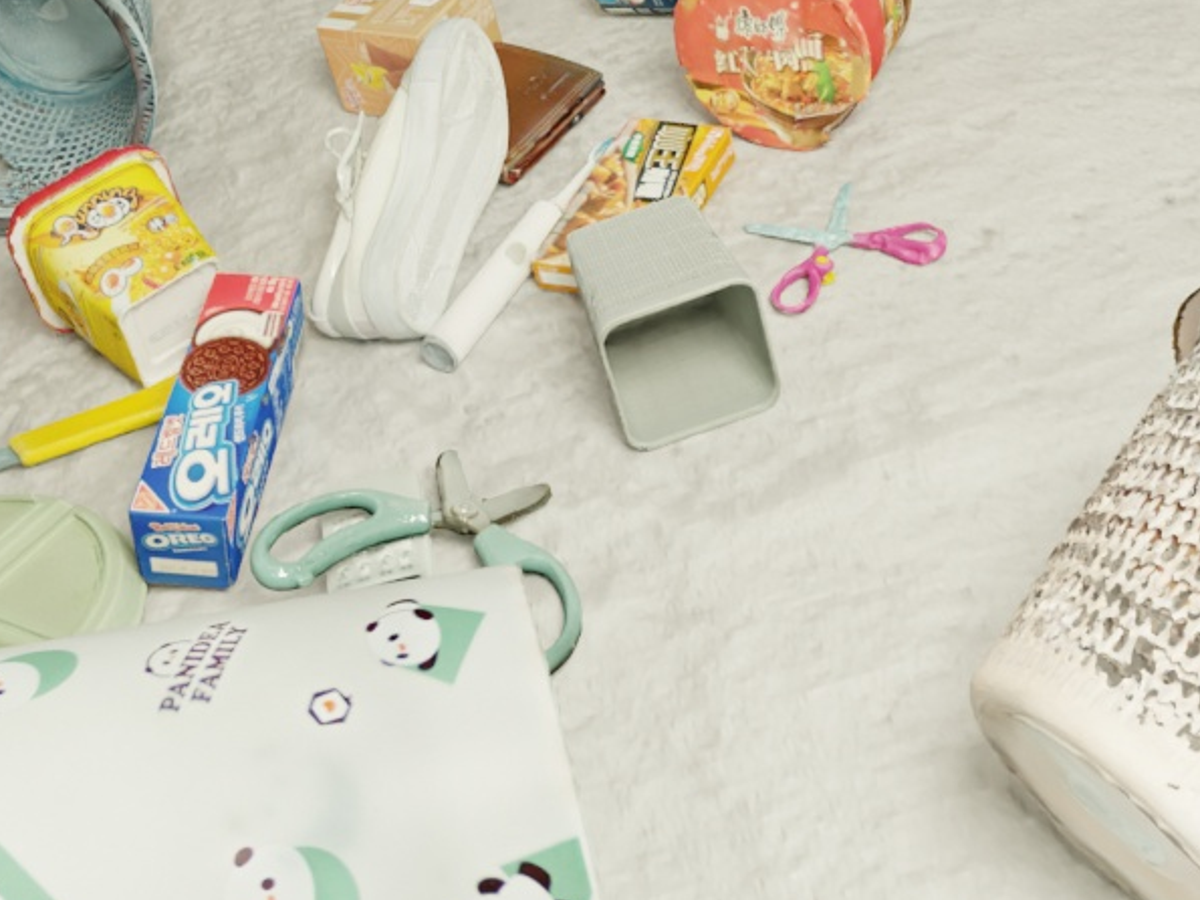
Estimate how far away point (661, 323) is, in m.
0.992
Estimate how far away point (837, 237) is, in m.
1.097
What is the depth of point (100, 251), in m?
1.130
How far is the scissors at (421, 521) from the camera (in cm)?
94.3
